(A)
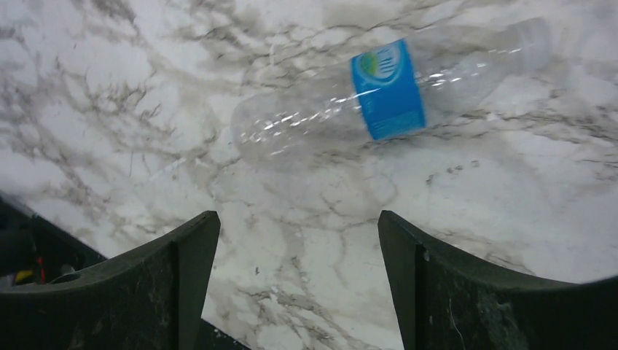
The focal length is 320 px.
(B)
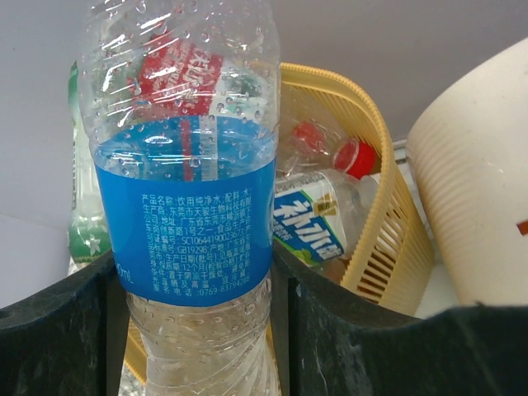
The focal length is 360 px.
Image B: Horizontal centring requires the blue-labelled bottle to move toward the right.
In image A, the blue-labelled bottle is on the right.
